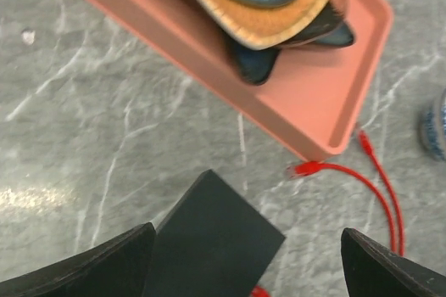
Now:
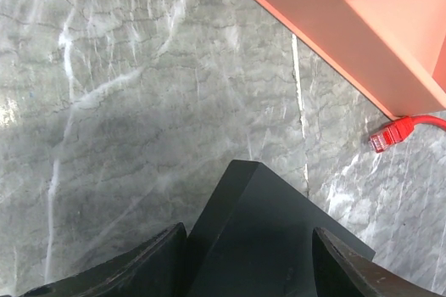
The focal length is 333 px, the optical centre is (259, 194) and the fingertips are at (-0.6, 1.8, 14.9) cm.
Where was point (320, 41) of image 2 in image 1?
[254, 116]
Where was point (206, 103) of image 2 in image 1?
[188, 141]
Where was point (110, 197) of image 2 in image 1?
[135, 178]
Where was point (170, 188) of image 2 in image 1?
[164, 180]
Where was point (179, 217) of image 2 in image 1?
[168, 195]
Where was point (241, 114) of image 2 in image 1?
[207, 149]
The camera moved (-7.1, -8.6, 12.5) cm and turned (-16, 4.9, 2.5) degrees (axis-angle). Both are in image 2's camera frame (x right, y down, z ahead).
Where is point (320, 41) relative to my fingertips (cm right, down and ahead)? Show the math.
In image 1: (254, 116)
Lens distortion: small
Corrected for the turn = (254, 116) rotated by (16, -4.9, -2.5) degrees = (217, 8)
Parallax in x = 217 - 320 = -103 px
Pixels from centre = 217 - 259 = -42 px
Depth = (focal length * move right - pixels from centre * move ahead) / parallax = (333 * (-7.1) - (-42) * 12.5) / (-103) = (-2364.3 - (-525)) / (-103) = -1839.3 / (-103) = 17.9 cm
Right of the camera = (x - centre x) * depth / focal length = (320 - 259) * 17.9 / 333 = 3.3 cm
Down from the camera = (y - centre y) * depth / focal length = (41 - 194) * 17.9 / 333 = -8.2 cm
Offset = (right, down, depth) - fingertips = (3.3, -8.2, 17.9) - (-0.6, 1.8, 14.9) = (3.9, -10.0, 3.0) cm
Between the fingers? no
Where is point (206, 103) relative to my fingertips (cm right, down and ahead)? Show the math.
In image 1: (188, 141)
Lens distortion: small
Corrected for the turn = (188, 141) rotated by (16, -4.9, -2.5) degrees = (145, 40)
Parallax in y = 40 - 103 = -63 px
Pixels from centre = 40 - 194 = -154 px
Depth = (focal length * move down - pixels from centre * move ahead) / parallax = (333 * (-8.6) - (-154) * 12.5) / (-63) = (-2863.8 - (-1925)) / (-63) = -938.8 / (-63) = 14.9 cm
Right of the camera = (x - centre x) * depth / focal length = (206 - 259) * 14.9 / 333 = -2.4 cm
Down from the camera = (y - centre y) * depth / focal length = (103 - 194) * 14.9 / 333 = -4.1 cm
Offset = (right, down, depth) - fingertips = (-2.4, -4.1, 14.9) - (-0.6, 1.8, 14.9) = (-1.8, -5.9, 0.0) cm
Between the fingers? no
